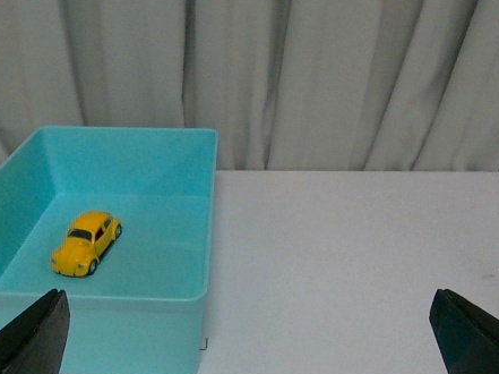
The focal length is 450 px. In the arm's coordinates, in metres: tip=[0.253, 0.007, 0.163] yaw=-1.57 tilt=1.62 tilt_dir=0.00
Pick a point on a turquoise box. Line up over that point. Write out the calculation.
Turquoise box: pixel (135, 334)
Going straight down, the gripper lands: below the picture
Offset right in the picture ≈ -0.055 m
Offset up in the picture ≈ 0.174 m
Picture right, in the arm's axes = (cos(yaw), sin(yaw)) = (cos(-1.57), sin(-1.57)) = (0.001, -1.000)
Picture up, in the arm's axes = (-sin(yaw), cos(yaw)) = (1.000, 0.001)
Move = offset right × picture right + offset up × picture up = -0.055 × (0.001, -1.000) + 0.174 × (1.000, 0.001) = (0.174, 0.055) m
New position = tip + move = (0.253, 0.007) + (0.174, 0.055) = (0.427, 0.062) m
Distance to move = √(0.174² + 0.055²) = 0.182 m
Lined up already (within 0.02 m)? 0.182 ≥ 0.02, so no
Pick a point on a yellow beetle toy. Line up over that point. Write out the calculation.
Yellow beetle toy: pixel (87, 241)
Going straight down, the gripper lands: below the picture
Offset right in the picture ≈ -0.124 m
Offset up in the picture ≈ 0.322 m
Picture right, in the arm's axes = (cos(yaw), sin(yaw)) = (cos(-1.57), sin(-1.57)) = (0.001, -1.000)
Picture up, in the arm's axes = (-sin(yaw), cos(yaw)) = (1.000, 0.001)
Move = offset right × picture right + offset up × picture up = -0.124 × (0.001, -1.000) + 0.322 × (1.000, 0.001) = (0.322, 0.124) m
New position = tip + move = (0.253, 0.007) + (0.322, 0.124) = (0.575, 0.131) m
Distance to move = √(0.322² + 0.124²) = 0.345 m
Lined up already (within 0.02 m)? 0.345 ≥ 0.02, so no
